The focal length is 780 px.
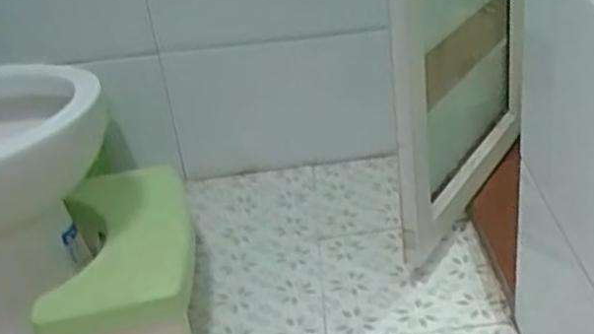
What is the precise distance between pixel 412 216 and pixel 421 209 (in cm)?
2.4

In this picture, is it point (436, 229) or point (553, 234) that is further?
point (436, 229)

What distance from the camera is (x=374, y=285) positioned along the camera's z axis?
1355mm

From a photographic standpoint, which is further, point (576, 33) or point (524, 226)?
point (524, 226)

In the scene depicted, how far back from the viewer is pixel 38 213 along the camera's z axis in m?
1.293

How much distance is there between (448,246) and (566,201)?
0.297 m

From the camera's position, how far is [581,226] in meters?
1.132

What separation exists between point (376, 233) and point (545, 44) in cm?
58.6

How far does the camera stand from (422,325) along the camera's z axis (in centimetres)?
122.6

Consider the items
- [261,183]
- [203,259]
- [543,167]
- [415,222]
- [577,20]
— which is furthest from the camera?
[261,183]

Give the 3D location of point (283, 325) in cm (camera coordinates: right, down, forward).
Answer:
(-2.1, 25.9, 128.9)

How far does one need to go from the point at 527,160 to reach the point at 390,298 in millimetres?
369

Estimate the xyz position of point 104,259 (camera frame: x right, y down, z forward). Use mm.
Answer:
(-296, 144, 1253)

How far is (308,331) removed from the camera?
127.2cm

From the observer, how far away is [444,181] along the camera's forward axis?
52.70 inches

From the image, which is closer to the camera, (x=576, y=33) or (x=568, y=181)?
(x=576, y=33)

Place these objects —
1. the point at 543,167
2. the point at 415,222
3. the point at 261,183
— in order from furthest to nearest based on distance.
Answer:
the point at 261,183 → the point at 415,222 → the point at 543,167

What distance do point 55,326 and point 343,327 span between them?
431mm

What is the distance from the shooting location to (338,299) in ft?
4.413

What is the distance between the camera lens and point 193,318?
1.431 metres

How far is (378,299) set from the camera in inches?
52.58

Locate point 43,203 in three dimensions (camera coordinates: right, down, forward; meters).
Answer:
(-0.397, 0.057, 1.285)

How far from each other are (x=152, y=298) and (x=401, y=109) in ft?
1.565
